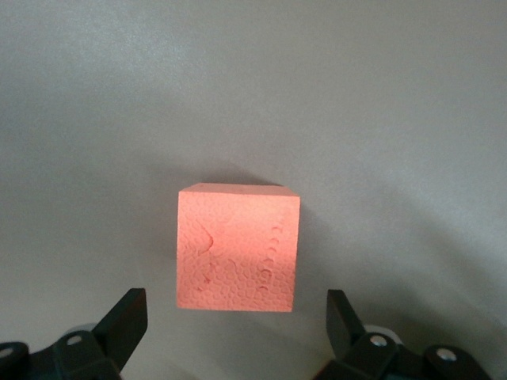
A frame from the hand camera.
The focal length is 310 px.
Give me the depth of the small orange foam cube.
15.1 cm
